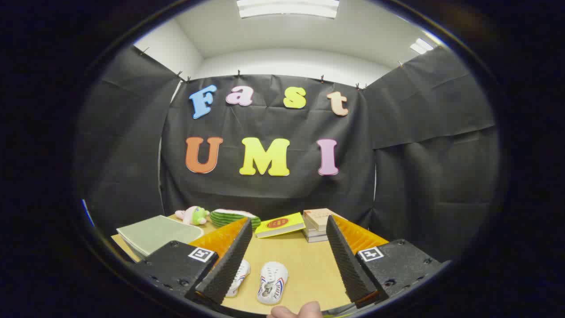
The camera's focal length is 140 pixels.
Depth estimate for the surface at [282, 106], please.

approximately 1048 mm

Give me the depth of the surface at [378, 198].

approximately 921 mm

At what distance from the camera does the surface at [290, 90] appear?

approximately 1062 mm

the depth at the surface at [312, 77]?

approximately 1104 mm

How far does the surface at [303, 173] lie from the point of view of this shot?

approximately 997 mm

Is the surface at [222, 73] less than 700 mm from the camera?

no

